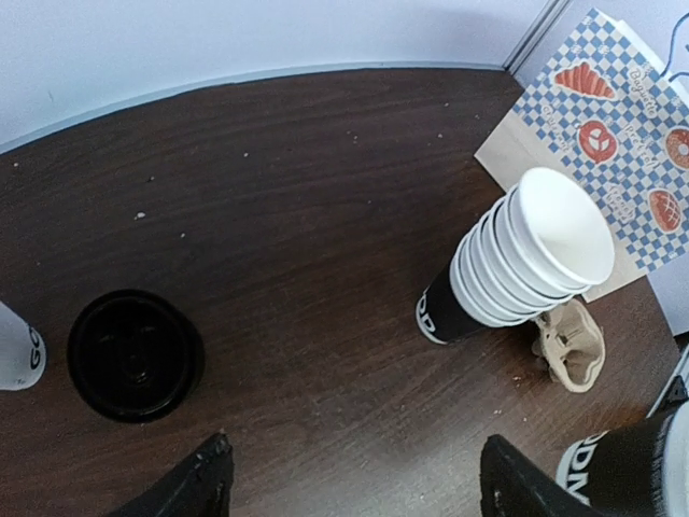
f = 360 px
Q: Is the top cup within a 0.3 m straight-line reach from the fingertips of the gripper? True or false?
A: True
Q: For the top cup to end up at the lid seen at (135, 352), does it shift right or left?
A: Left
Q: Judging by the image, which way, down or up, should the top cup go to reach the lid?
A: Down
